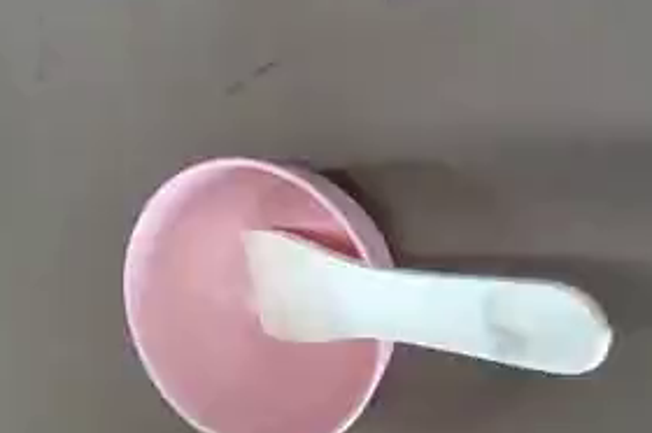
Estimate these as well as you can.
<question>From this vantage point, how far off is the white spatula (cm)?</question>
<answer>36.9 cm</answer>
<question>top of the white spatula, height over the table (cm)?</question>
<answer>11.0 cm</answer>
